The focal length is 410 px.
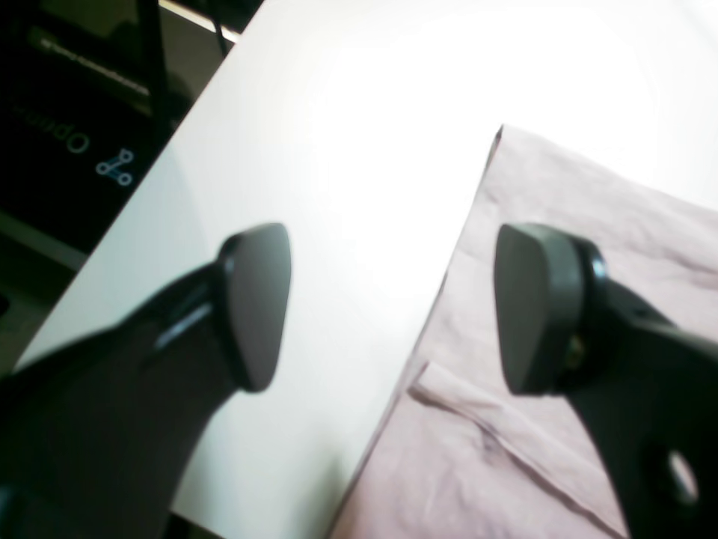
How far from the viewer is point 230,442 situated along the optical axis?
25.8 cm

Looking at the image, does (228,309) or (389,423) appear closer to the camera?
(228,309)

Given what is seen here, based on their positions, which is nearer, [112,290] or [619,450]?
[619,450]

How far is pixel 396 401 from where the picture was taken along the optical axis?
256mm

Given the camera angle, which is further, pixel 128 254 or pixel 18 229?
pixel 18 229

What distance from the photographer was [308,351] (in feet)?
0.876

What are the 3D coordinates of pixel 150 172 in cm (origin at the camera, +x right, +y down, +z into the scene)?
(-14.7, -6.9, 30.6)

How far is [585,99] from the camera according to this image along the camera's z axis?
298mm

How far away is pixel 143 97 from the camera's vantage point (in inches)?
31.99

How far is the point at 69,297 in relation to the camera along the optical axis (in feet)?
0.940

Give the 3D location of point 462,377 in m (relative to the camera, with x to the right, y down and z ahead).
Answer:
(0.067, 0.070, 0.256)

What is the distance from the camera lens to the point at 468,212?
0.924 feet

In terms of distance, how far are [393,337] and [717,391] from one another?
0.713 ft

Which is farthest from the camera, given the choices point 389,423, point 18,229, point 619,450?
point 18,229

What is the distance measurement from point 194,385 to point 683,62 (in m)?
0.413

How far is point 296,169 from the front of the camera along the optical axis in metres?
0.297

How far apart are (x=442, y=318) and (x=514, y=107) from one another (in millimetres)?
171

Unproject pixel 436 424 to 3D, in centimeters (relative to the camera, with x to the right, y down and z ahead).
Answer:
(4.9, 9.7, 24.9)

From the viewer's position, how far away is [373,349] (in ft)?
0.868

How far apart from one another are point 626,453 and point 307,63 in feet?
1.068

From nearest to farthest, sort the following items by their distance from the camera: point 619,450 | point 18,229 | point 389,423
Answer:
point 619,450 < point 389,423 < point 18,229

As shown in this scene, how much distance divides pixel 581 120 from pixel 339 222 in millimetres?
199

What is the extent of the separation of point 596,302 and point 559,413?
8.30 inches
